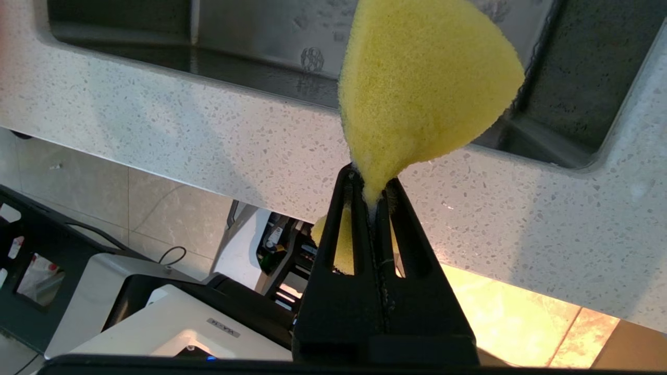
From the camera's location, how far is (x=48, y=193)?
157.6cm

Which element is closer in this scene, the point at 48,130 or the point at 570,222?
the point at 570,222

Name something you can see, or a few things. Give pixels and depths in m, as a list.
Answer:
- yellow sponge (428, 83): 0.106 m

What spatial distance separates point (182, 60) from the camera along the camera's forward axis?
0.39 metres

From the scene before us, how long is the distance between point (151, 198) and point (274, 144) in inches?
53.21

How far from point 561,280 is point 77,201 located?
1869 millimetres

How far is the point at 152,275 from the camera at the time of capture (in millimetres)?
423

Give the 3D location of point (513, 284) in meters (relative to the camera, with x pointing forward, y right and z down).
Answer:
(0.280, 0.152, 0.082)

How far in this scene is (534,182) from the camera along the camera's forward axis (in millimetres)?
253

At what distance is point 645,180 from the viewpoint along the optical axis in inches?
9.22

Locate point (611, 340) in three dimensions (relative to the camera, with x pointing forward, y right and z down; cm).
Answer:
(112.8, 95.4, 52.5)

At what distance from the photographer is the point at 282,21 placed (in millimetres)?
481

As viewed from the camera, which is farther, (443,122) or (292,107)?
(292,107)

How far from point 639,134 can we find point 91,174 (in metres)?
1.81

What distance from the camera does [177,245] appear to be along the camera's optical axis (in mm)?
1447

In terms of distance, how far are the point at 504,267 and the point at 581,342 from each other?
4.078 ft

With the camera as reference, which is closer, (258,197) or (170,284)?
(258,197)

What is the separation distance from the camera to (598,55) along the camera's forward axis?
0.921 ft
